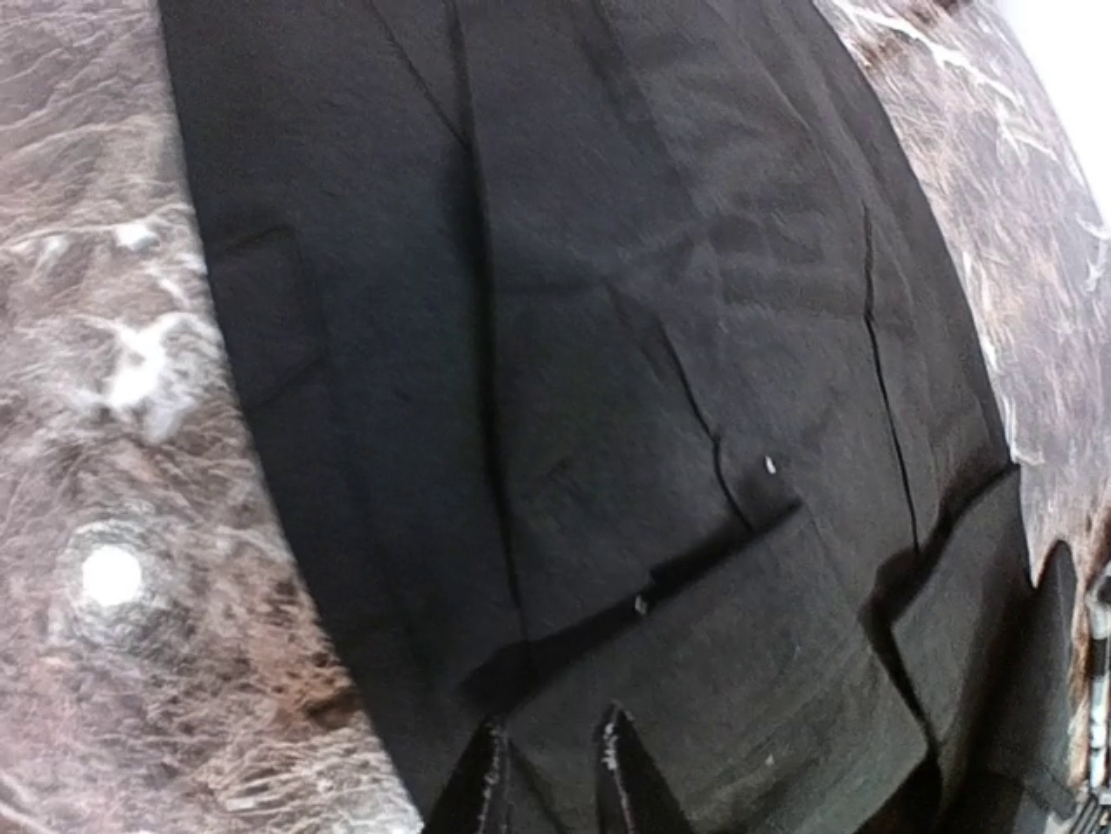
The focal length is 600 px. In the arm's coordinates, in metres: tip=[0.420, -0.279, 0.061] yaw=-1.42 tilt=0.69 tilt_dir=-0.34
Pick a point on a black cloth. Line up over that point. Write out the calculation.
Black cloth: pixel (603, 351)
Going straight down, the gripper lands at: (499, 688)
Gap right in the picture ≈ 0.020 m
Gap up in the picture ≈ 0.074 m
Picture right, in the arm's axes = (cos(yaw), sin(yaw)) = (cos(-1.42), sin(-1.42)) = (0.150, -0.989)
Picture up, in the arm's axes = (-sin(yaw), cos(yaw)) = (0.989, 0.150)
Move = gap right × picture right + gap up × picture up = 0.020 × (0.150, -0.989) + 0.074 × (0.989, 0.150) = (0.076, -0.009) m
Goal = tip + move = (0.420, -0.279) + (0.076, -0.009) = (0.496, -0.288) m
Distance to move = √(0.076² + (-0.009)²) = 0.077 m
Lined up to begin with (within 0.02 m)? 0.077 ≥ 0.02, so no
